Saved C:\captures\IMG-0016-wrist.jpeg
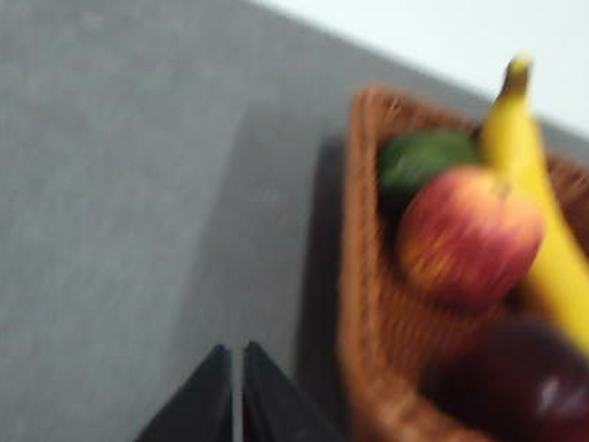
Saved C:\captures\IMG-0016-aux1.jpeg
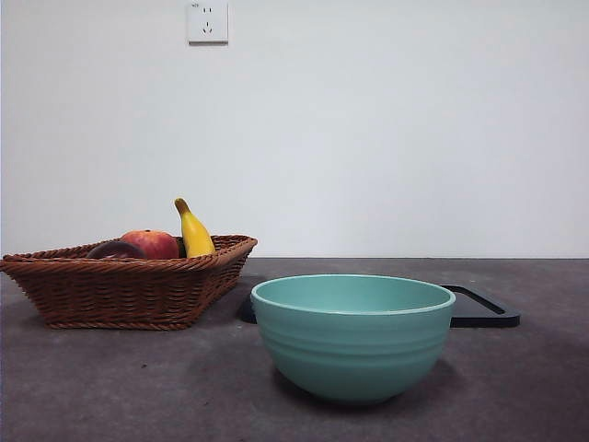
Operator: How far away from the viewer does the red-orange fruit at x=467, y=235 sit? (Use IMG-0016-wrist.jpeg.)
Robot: 13.6 inches.
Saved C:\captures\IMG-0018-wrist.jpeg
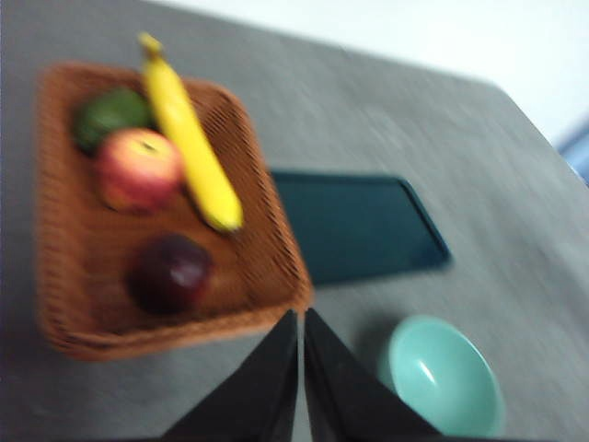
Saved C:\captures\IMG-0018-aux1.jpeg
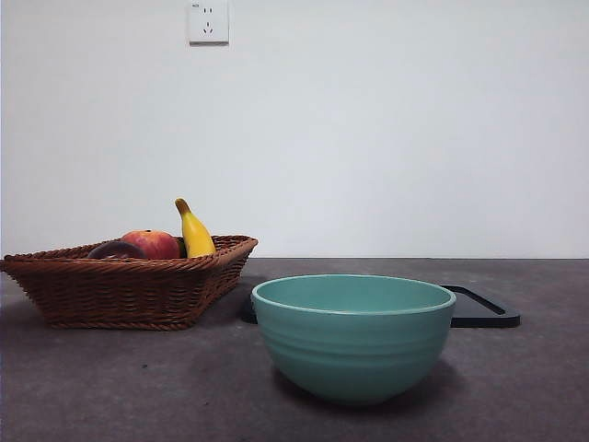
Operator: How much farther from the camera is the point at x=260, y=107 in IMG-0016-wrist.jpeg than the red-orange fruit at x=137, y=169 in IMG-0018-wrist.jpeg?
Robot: 6.9 inches.
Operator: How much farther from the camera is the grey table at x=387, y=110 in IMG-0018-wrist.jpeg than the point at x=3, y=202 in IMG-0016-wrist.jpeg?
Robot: 17.2 inches.
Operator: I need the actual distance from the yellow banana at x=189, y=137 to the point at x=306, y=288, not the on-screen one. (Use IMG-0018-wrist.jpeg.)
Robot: 7.4 inches.
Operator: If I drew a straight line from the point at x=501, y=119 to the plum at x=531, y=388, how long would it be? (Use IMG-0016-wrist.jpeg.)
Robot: 8.4 inches.
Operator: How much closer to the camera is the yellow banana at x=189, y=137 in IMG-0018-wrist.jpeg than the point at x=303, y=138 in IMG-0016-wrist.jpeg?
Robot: 3.7 inches.
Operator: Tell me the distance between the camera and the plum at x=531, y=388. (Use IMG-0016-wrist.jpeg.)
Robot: 10.7 inches.
